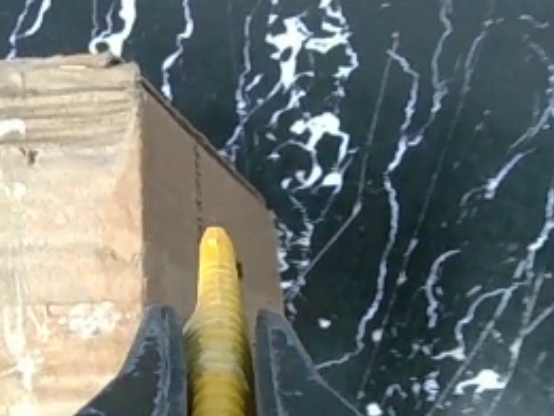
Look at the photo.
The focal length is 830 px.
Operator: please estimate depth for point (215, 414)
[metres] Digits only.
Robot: 0.11
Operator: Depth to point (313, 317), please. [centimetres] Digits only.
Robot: 42
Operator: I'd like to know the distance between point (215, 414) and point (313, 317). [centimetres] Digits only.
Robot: 31
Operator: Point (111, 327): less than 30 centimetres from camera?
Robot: yes
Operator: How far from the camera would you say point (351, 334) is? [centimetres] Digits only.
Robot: 42
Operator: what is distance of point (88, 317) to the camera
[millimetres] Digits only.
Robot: 214
